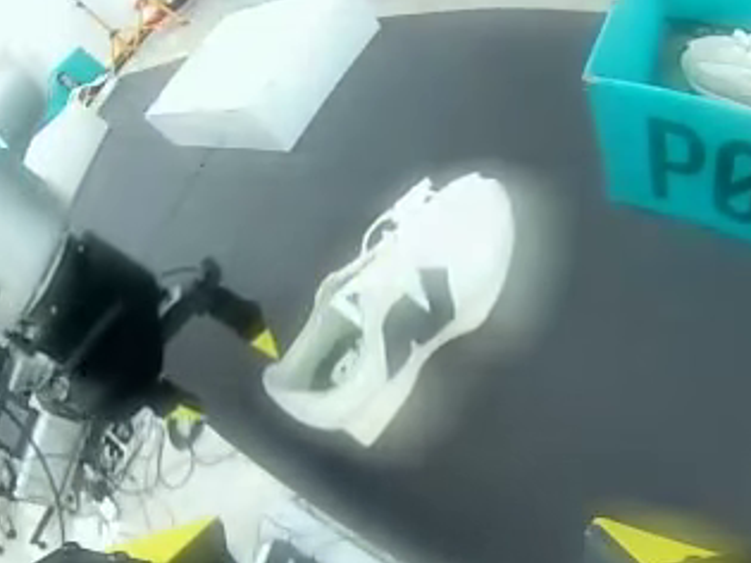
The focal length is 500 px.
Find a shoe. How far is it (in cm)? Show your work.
Position in the image: (420, 285)
Edge pixels: (296, 418), (503, 191)
Span in pixels = √((503 - 296)² + (418 - 191)²) = 307 px
Physical span ≈ 28.3 cm
Depth = focal length · physical span / span in pixels = 500 · 28.3 / 307 = 46.1 cm
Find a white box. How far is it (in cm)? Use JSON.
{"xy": [256, 82], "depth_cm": 63.2}
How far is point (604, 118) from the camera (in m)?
0.36
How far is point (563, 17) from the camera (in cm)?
57.1
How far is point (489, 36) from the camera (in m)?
0.61
